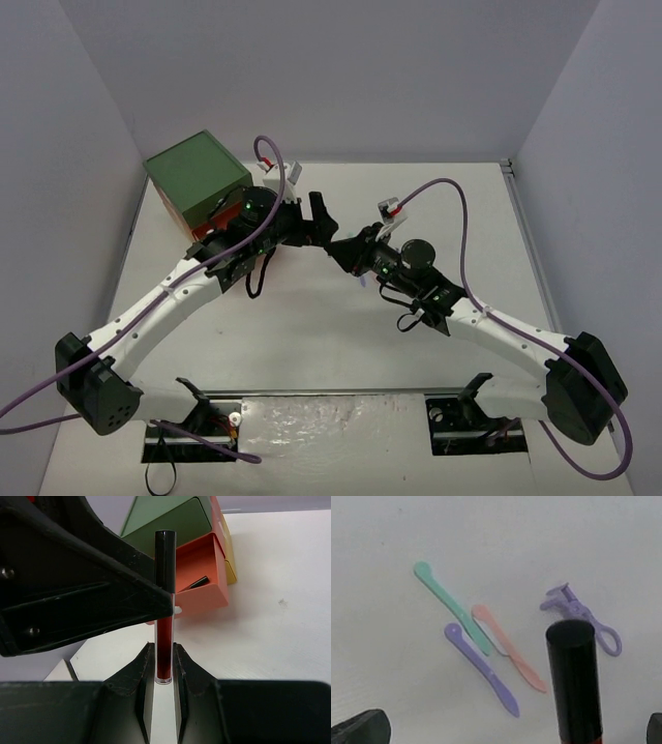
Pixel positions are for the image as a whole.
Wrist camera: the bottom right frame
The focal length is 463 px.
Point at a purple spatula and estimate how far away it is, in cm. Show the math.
Location: (483, 671)
Edges: (448, 625), (519, 710)
Span in the image = √((519 - 448)² + (710 - 625)²) = 111 px
Physical span ≈ 10.1 cm
Depth = focal length · physical span / span in the image = 463 · 10.1 / 111 = 42.1 cm
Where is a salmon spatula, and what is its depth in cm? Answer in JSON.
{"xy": [506, 648], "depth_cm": 43.6}
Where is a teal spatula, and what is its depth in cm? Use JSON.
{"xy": [442, 594], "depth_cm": 42.2}
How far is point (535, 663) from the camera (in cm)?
44.8
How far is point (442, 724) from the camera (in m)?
0.398
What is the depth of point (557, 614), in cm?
47.0
